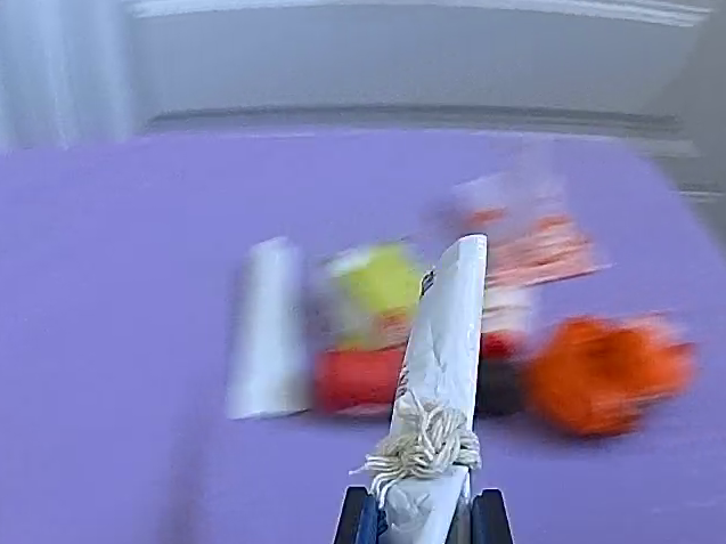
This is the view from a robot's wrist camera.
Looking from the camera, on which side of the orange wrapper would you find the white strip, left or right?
left
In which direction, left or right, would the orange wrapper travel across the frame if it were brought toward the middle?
left
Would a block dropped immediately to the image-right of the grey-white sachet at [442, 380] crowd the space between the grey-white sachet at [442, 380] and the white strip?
no
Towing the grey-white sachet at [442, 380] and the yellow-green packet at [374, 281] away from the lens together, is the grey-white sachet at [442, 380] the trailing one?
yes
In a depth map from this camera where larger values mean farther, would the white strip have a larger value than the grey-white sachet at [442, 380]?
yes
